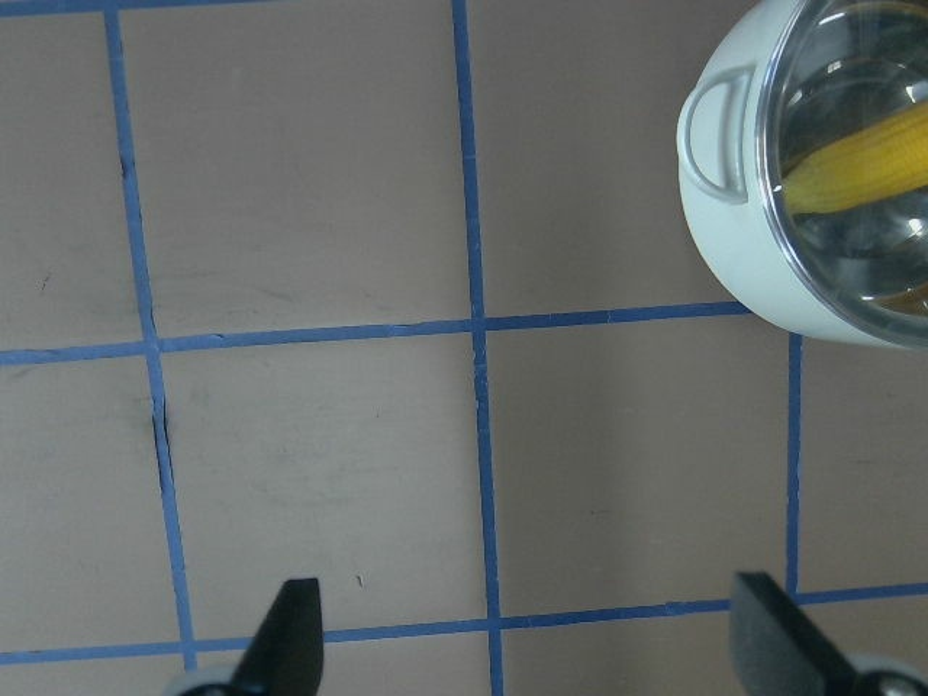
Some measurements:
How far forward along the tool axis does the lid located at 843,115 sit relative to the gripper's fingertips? 30.8 cm.
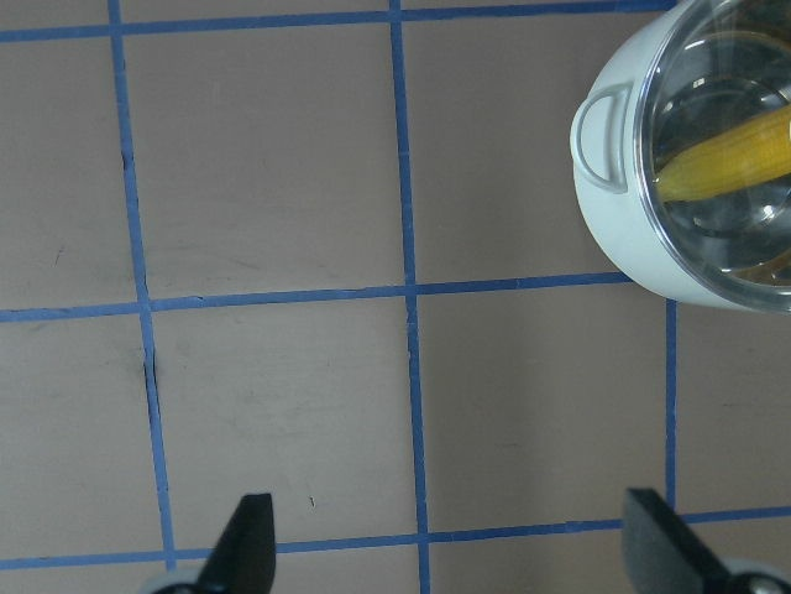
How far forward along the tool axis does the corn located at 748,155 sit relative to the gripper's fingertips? 28.5 cm.
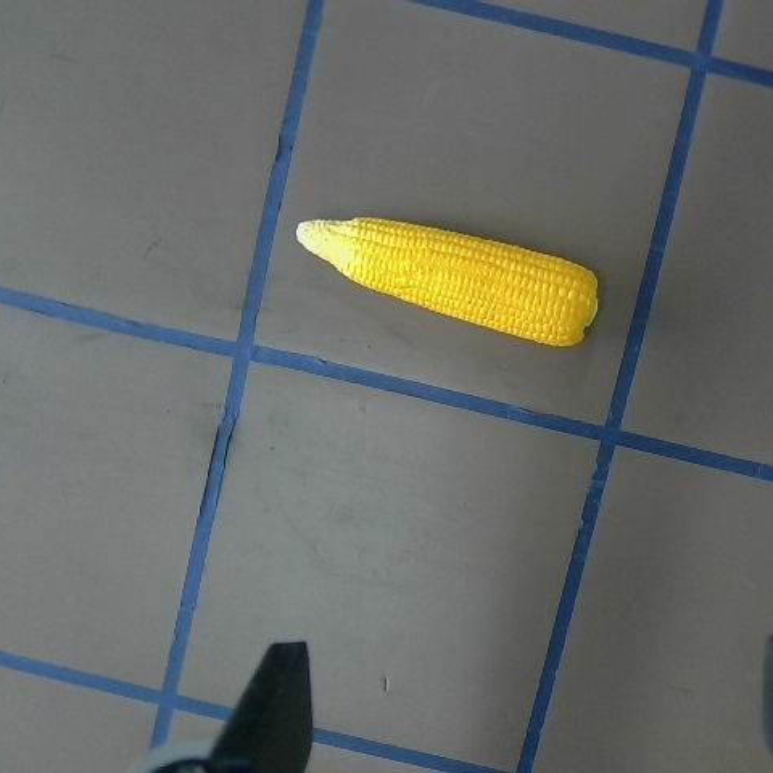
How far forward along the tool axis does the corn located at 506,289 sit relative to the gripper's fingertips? 27.5 cm.
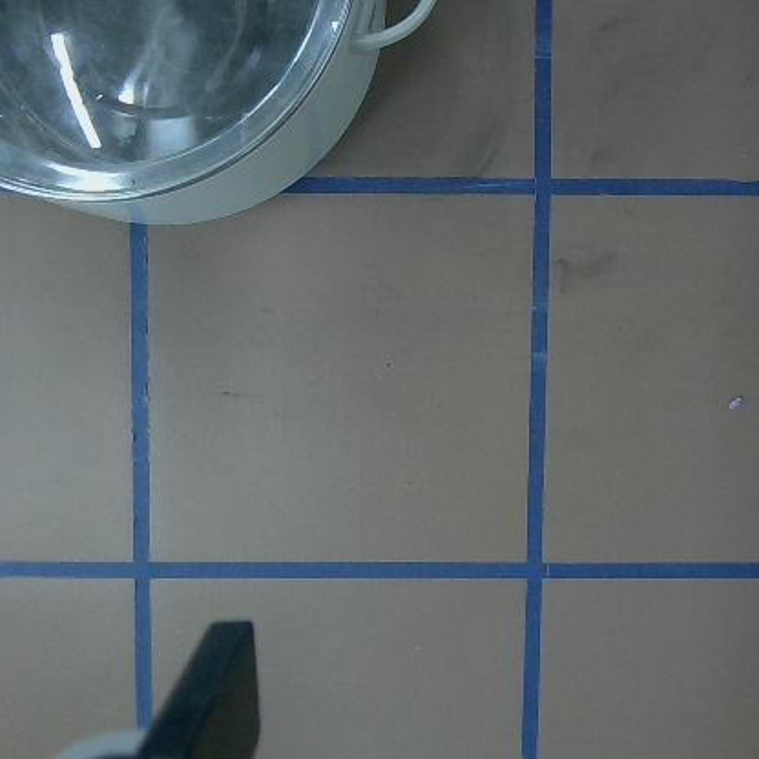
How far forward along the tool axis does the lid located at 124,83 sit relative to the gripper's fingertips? 28.5 cm.
